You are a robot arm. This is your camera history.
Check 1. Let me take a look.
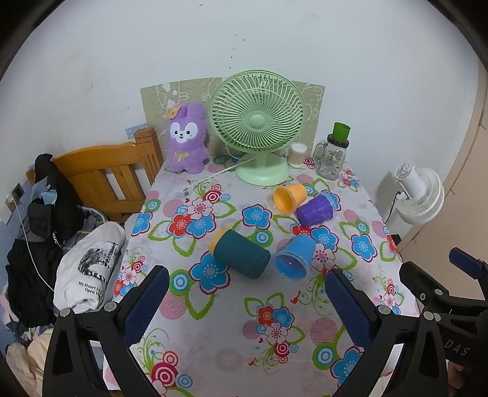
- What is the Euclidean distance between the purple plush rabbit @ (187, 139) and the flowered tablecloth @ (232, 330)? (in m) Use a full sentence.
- A string stretched from the purple plush rabbit @ (187, 139) to the flowered tablecloth @ (232, 330) would measure 0.508 metres.
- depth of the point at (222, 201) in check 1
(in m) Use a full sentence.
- Along the camera's viewing axis, the point at (222, 201) in check 1 is 0.502 metres out.
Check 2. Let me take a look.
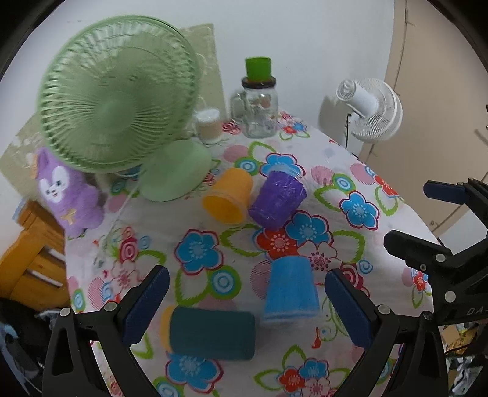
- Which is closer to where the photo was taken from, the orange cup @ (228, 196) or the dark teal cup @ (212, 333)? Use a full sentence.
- Looking at the orange cup @ (228, 196) and the dark teal cup @ (212, 333), what sits nearer the lens is the dark teal cup.
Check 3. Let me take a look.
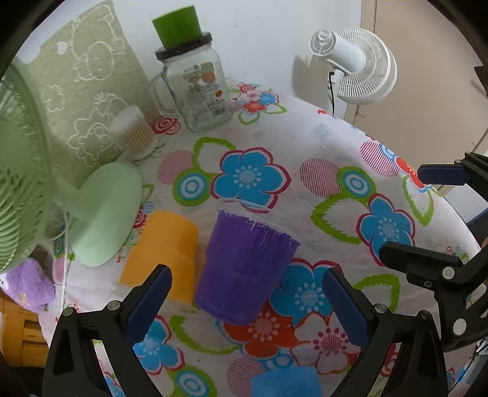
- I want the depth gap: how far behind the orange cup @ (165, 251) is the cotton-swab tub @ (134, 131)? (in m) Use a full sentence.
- The depth gap between the orange cup @ (165, 251) and the farther cotton-swab tub @ (134, 131) is 0.085 metres.
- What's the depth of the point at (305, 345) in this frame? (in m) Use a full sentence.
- The range from the camera to the point at (305, 345) is 0.132 metres.
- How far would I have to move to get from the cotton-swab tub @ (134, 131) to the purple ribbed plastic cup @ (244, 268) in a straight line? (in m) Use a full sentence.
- The straight-line distance between the cotton-swab tub @ (134, 131) and the purple ribbed plastic cup @ (244, 268) is 0.243 metres.
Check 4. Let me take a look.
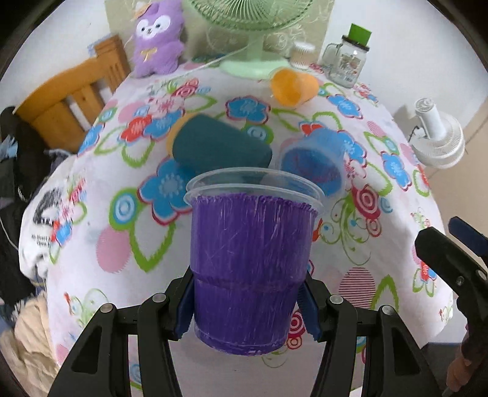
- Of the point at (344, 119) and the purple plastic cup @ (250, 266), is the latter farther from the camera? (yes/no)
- No
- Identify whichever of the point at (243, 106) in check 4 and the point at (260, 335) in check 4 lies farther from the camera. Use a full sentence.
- Comparing the point at (243, 106) in check 4 with the point at (260, 335) in check 4, the object at greater depth is the point at (243, 106) in check 4.
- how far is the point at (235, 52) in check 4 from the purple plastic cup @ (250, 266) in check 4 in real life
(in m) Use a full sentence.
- The segment joining the purple plastic cup @ (250, 266) in check 4 and the point at (235, 52) in check 4 has a length of 0.454 metres.
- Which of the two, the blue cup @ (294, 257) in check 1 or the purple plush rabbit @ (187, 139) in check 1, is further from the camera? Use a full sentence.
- In terms of distance to the camera, between the blue cup @ (294, 257) in check 1 and the purple plush rabbit @ (187, 139) in check 1 the larger belongs to the purple plush rabbit.
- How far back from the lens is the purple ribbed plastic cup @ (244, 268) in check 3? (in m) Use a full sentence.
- The estimated depth of the purple ribbed plastic cup @ (244, 268) in check 3 from the camera is 0.115 metres.
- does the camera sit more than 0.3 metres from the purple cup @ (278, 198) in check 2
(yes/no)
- No
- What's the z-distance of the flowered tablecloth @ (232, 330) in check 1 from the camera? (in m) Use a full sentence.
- Along the camera's viewing axis, the flowered tablecloth @ (232, 330) in check 1 is 0.288 metres out.
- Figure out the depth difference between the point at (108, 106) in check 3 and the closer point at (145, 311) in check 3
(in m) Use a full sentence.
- Seen from the camera, the point at (108, 106) in check 3 lies further off than the point at (145, 311) in check 3 by about 0.138 metres.
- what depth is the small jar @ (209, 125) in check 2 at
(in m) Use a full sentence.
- Relative to the camera, the small jar @ (209, 125) in check 2 sits at a depth of 0.381 metres.
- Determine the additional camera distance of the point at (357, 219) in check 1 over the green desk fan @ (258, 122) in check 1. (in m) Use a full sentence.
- The depth of the point at (357, 219) in check 1 exceeds that of the green desk fan @ (258, 122) in check 1 by 0.101 metres.
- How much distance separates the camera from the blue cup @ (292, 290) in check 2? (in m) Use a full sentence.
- From the lens, the blue cup @ (292, 290) in check 2 is about 0.186 metres away.
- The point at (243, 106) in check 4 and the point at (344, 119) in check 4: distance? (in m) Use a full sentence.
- The straight-line distance between the point at (243, 106) in check 4 and the point at (344, 119) in check 4 is 0.195 metres.
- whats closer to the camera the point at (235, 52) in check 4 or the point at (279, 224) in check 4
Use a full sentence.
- Comparing how far the point at (235, 52) in check 4 and the point at (279, 224) in check 4 are from the camera, the nearer is the point at (279, 224) in check 4.
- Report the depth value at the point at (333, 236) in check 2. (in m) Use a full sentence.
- The point at (333, 236) in check 2 appears at a camera distance of 0.277 metres.
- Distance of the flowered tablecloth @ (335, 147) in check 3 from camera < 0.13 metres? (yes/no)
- No
